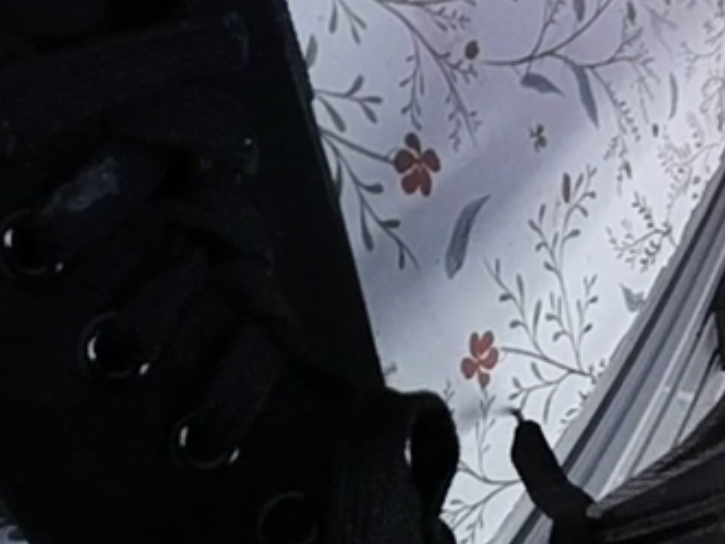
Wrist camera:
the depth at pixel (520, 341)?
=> About 24.1 cm
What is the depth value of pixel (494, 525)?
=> About 23.3 cm
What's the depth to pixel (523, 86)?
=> About 24.3 cm
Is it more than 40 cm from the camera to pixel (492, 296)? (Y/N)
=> N
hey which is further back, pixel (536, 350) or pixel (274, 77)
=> Pixel (536, 350)
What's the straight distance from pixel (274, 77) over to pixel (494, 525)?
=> About 17.2 cm
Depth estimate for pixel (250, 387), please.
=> About 9.3 cm
